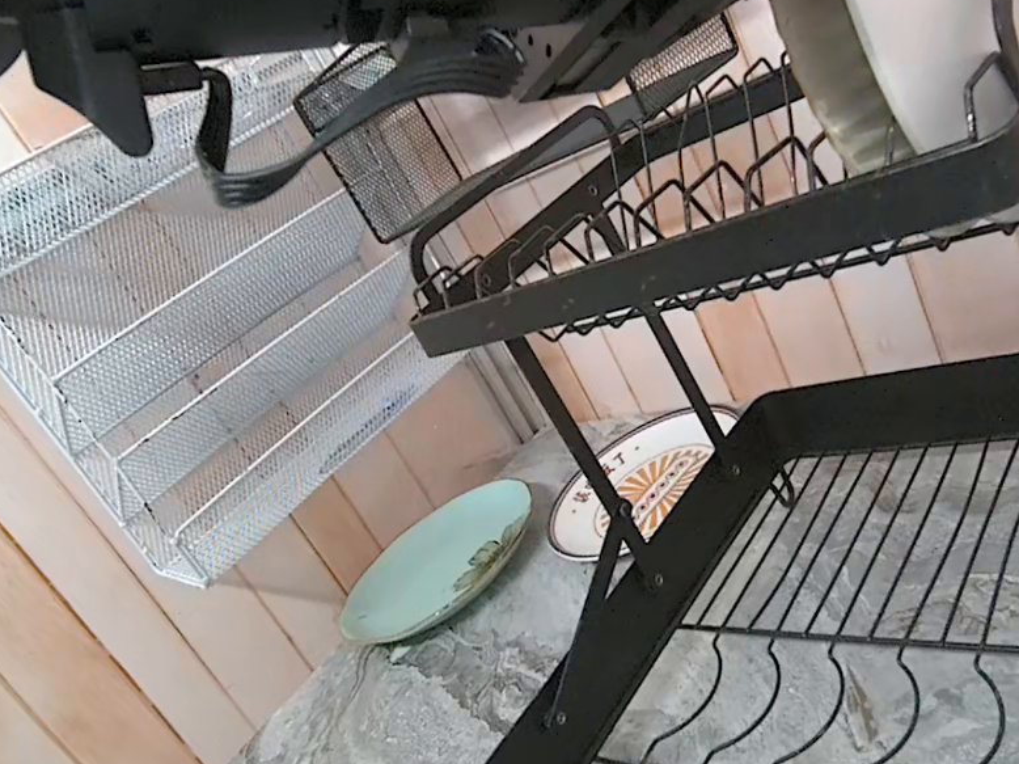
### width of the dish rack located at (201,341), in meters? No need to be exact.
Roughly 0.29m

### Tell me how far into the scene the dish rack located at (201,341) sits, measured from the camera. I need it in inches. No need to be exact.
Roughly 27in

